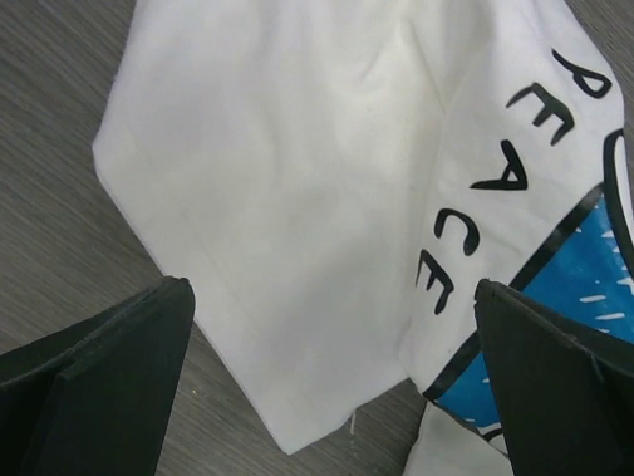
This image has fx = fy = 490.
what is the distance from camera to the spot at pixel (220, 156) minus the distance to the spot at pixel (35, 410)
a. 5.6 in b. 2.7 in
a.
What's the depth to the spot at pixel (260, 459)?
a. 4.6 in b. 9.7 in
b.
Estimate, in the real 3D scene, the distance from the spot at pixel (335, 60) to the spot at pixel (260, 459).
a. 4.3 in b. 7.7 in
b.
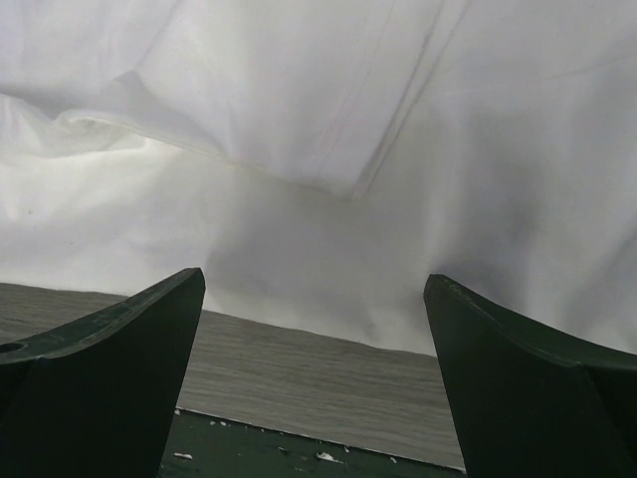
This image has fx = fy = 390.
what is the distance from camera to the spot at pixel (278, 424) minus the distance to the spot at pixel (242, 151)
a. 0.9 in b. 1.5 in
b.
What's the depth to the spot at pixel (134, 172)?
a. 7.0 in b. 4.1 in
a.
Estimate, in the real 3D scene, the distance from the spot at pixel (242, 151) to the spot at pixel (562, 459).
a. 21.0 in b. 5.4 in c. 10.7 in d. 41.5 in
b.
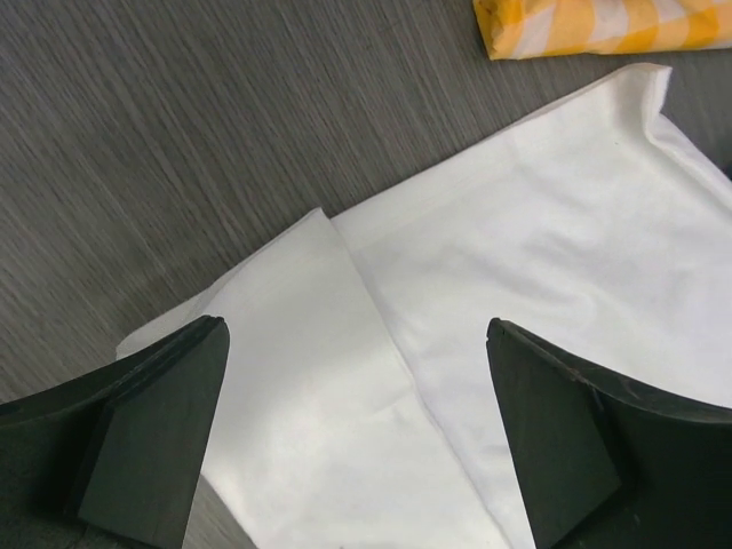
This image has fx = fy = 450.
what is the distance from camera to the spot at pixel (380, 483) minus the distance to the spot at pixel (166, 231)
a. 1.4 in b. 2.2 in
b.
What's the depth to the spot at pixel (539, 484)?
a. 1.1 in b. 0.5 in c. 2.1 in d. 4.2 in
d.
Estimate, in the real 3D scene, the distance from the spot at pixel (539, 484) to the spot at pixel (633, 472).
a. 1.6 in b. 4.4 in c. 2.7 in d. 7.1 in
a.
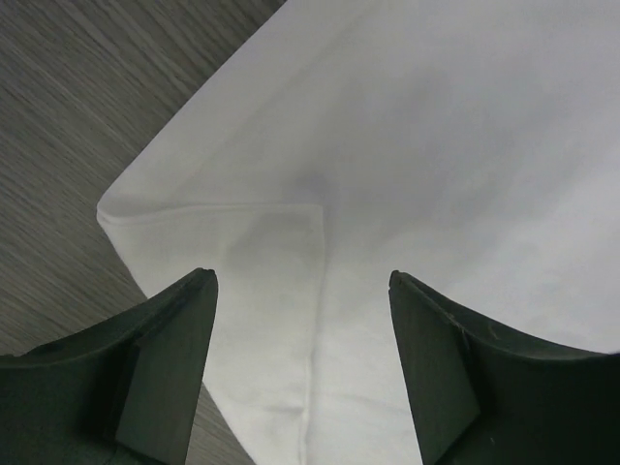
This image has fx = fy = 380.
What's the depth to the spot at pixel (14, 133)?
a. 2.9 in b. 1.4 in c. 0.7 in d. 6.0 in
d.
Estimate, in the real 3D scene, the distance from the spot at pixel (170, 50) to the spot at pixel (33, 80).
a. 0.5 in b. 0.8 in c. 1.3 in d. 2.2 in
d.
